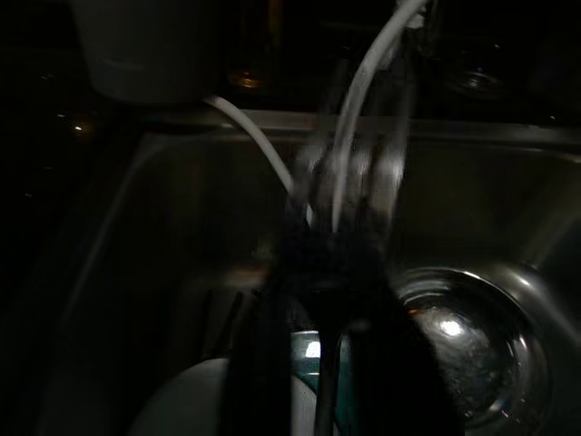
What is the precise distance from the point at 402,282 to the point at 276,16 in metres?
0.28

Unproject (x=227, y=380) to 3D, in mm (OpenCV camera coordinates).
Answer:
(-12, 33, 68)

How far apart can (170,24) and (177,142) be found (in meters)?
0.09

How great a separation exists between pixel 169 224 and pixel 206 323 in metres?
0.11

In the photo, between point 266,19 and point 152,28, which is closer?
point 152,28

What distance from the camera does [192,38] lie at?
0.28 meters

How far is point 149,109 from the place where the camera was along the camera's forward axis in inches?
12.08

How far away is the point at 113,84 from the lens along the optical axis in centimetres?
29.4

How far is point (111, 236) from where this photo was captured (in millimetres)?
222

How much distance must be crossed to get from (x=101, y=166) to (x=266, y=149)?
134 mm

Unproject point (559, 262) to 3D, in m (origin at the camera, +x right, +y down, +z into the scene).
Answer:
(0.282, 0.062, 0.383)

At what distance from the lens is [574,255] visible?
37.2 centimetres

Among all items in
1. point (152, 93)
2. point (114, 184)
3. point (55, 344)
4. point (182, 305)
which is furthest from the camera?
point (182, 305)

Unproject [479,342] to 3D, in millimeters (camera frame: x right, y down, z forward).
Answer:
(176, 129, 338)

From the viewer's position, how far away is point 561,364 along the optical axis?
0.35m

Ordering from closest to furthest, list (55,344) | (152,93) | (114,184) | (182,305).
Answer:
(55,344) < (114,184) < (152,93) < (182,305)

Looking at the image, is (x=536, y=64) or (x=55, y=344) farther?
(x=536, y=64)

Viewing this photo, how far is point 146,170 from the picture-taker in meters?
0.28

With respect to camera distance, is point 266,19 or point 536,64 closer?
point 266,19

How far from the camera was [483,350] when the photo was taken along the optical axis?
0.33 metres

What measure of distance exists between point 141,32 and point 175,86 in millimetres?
45

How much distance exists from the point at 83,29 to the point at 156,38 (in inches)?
2.39

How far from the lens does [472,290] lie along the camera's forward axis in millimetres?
359
